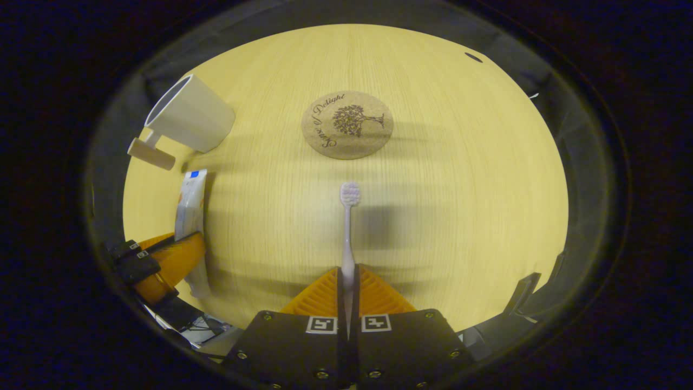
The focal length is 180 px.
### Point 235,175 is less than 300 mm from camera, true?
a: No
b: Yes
b

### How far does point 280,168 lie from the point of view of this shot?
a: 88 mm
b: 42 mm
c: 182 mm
c

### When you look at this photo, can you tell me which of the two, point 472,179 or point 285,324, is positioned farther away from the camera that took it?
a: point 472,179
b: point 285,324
a

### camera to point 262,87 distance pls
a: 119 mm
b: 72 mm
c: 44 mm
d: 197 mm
d

